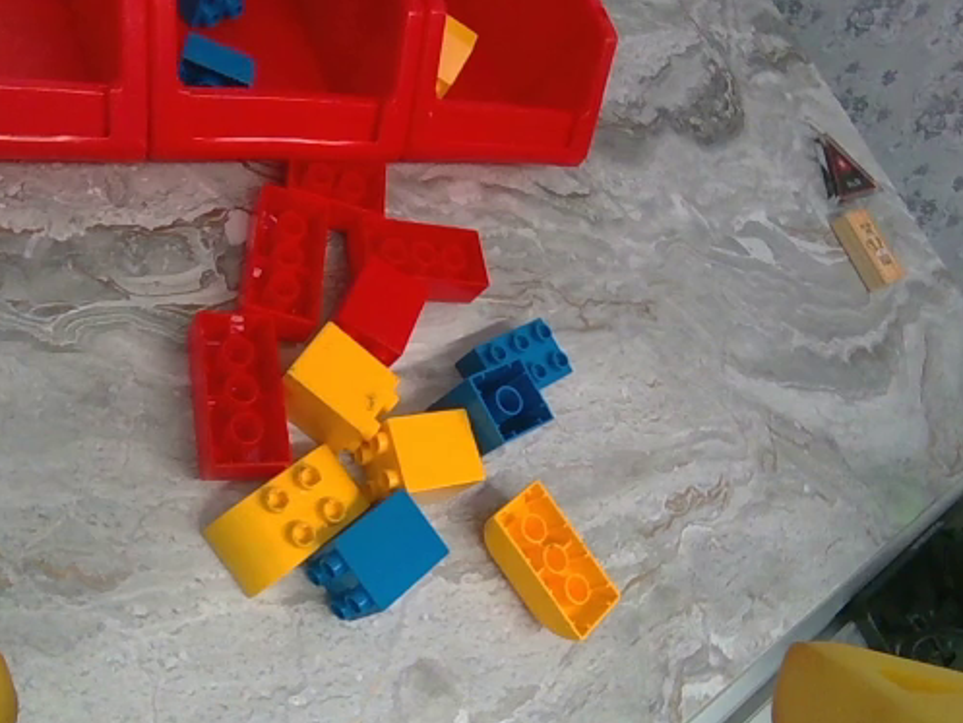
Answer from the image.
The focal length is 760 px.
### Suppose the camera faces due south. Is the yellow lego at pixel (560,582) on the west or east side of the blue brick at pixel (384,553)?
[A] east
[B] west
[B] west

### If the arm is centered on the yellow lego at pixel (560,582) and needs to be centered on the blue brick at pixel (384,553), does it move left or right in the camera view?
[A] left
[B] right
[A] left

